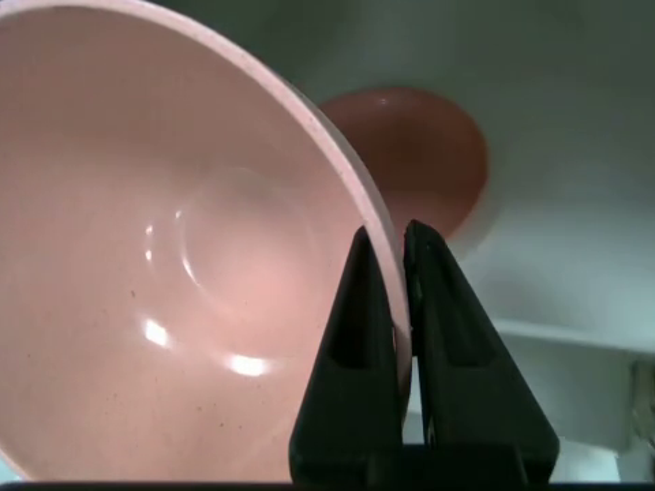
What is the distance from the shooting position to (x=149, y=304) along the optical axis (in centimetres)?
17.1

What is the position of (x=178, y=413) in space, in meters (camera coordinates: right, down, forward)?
(-0.052, 0.059, 0.159)

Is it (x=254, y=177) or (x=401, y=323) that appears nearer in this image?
(x=401, y=323)

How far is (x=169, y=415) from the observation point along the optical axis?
0.159 meters

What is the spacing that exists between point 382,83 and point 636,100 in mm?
171

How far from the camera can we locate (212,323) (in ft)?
0.556

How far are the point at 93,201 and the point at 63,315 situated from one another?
0.133 ft

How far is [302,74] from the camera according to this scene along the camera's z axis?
14.76 inches

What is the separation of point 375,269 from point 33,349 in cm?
12.5

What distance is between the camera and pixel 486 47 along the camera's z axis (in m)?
0.317

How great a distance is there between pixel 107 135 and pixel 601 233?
230 millimetres

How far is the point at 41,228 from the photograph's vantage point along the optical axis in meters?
0.152

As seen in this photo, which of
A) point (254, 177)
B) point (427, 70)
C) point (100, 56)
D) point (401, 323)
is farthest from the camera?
point (427, 70)

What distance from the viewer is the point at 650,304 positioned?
0.651 ft

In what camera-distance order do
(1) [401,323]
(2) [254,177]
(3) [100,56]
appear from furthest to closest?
(2) [254,177] > (3) [100,56] > (1) [401,323]

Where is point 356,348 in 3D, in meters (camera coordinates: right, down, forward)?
(0.006, 0.020, 0.084)

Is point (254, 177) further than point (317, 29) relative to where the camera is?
No

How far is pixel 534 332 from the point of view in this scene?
0.213 m

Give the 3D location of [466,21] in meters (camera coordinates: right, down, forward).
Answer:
(0.109, -0.177, 0.338)

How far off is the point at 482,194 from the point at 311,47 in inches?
8.61

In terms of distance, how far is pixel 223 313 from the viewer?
0.553 ft

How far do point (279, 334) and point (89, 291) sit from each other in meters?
0.069

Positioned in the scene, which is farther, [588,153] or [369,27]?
[369,27]
